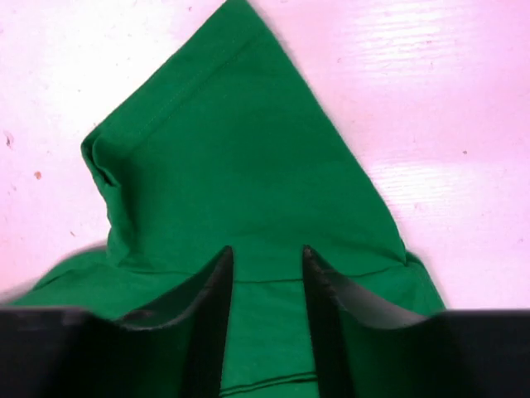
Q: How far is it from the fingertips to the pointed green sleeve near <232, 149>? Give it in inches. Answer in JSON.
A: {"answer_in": 2.8}
